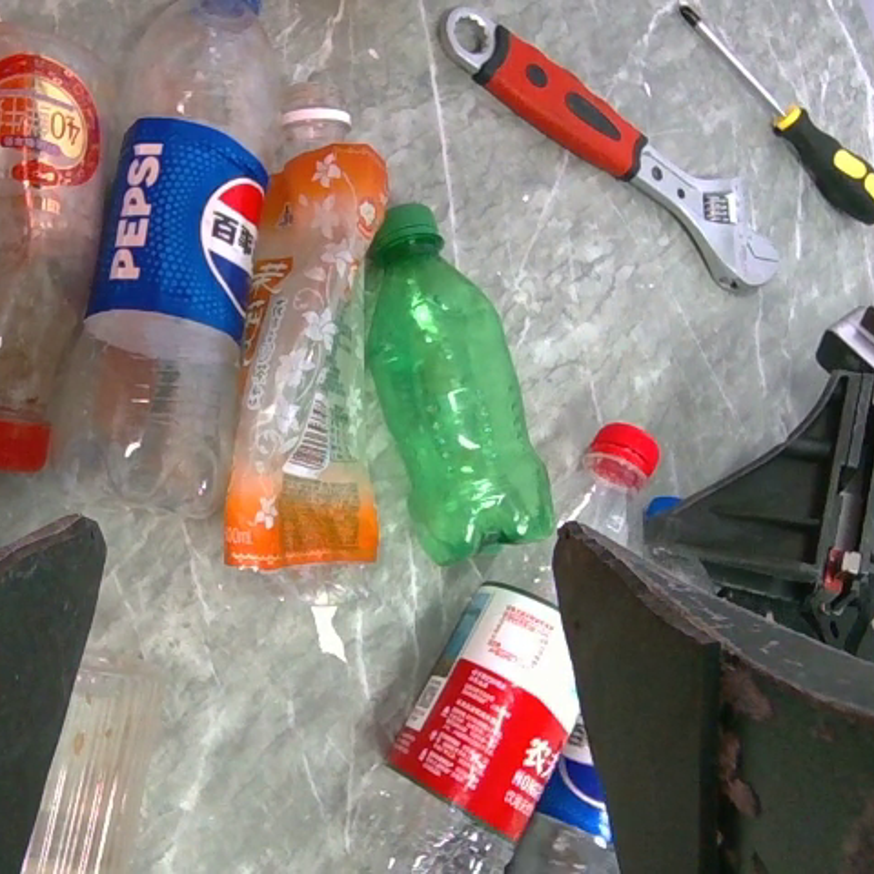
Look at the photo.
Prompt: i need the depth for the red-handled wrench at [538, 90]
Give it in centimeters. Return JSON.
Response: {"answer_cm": 41.4}

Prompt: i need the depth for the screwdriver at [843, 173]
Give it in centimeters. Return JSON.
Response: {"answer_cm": 51.5}

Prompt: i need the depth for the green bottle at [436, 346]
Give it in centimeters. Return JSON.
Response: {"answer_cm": 32.8}

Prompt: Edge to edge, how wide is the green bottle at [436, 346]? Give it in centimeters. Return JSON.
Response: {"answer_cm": 5.8}

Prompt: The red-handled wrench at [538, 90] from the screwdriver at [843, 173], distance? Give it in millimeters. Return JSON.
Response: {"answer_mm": 248}

